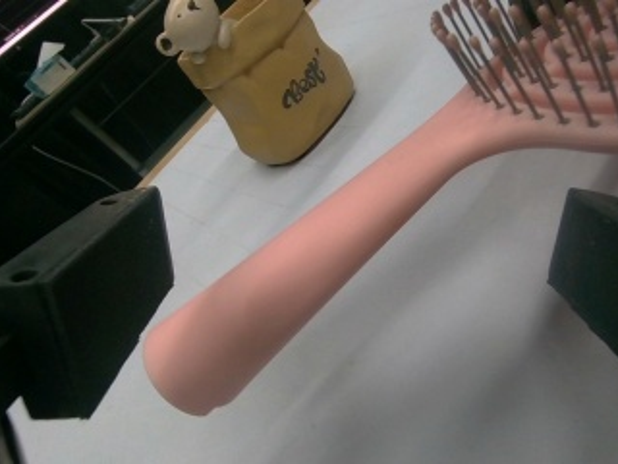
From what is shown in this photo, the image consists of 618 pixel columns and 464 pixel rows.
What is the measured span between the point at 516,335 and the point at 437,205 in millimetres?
64

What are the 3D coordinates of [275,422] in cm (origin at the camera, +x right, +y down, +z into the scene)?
(-1.1, 6.6, 14.6)

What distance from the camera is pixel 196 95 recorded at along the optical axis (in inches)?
67.14

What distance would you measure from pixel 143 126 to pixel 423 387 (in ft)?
5.629

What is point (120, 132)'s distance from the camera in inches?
62.98

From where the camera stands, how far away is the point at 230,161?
319mm

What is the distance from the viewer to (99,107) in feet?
5.059

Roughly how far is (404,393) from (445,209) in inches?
2.83

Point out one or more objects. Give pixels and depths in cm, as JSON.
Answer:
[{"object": "brush handle", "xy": [317, 261], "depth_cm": 9.6}]

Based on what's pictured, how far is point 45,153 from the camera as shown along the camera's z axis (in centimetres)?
147.5

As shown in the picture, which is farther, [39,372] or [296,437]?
[296,437]

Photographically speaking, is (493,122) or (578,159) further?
(578,159)

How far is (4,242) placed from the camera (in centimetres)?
152.2

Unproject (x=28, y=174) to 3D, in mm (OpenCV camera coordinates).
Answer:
(-932, -190, 1462)

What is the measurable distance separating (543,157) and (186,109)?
172.1 cm

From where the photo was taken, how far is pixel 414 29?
0.275 m

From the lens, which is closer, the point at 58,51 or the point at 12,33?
the point at 58,51

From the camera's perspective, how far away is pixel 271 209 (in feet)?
0.785
